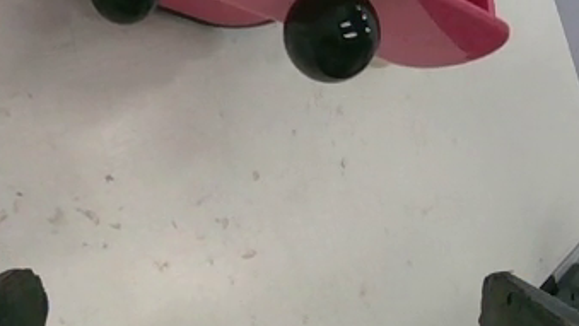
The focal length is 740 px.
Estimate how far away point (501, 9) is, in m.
0.661
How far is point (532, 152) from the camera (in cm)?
66.2
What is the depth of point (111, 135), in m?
0.351
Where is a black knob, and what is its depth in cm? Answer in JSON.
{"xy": [332, 24], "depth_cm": 22.3}
